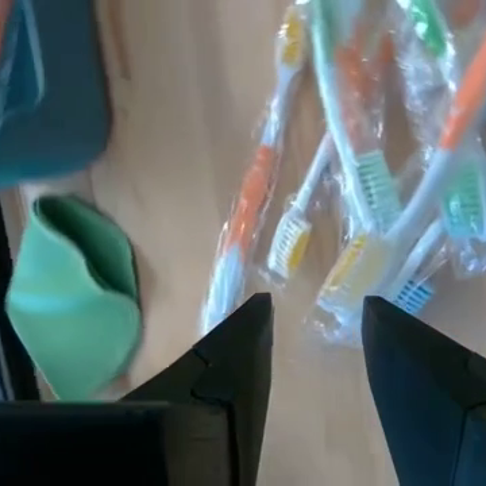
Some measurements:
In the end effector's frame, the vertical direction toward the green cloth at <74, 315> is down.
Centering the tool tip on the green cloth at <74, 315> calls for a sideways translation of 13.8 centimeters to the left.
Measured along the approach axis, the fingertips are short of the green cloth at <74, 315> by 14.4 centimeters.
